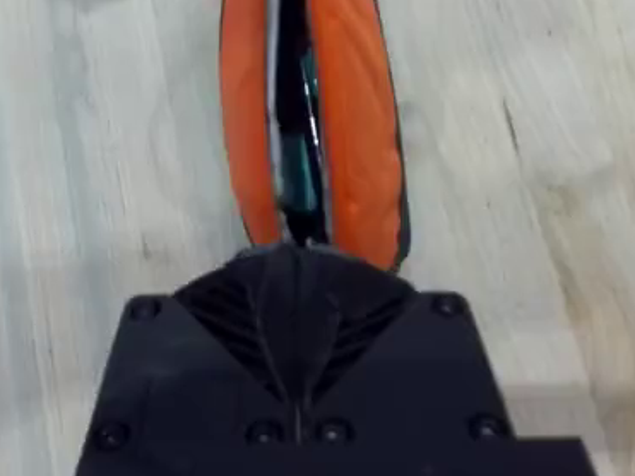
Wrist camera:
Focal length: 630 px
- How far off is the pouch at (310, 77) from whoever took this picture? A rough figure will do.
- 25 centimetres
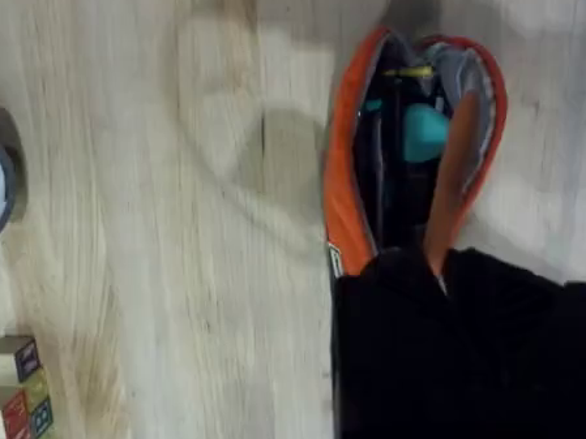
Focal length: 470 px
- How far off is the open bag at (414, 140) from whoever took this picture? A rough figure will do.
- 34 centimetres
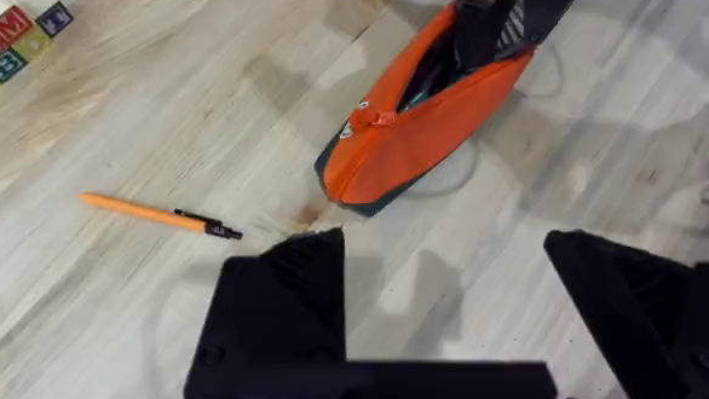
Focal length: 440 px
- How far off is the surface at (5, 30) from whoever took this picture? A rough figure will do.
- 37 centimetres
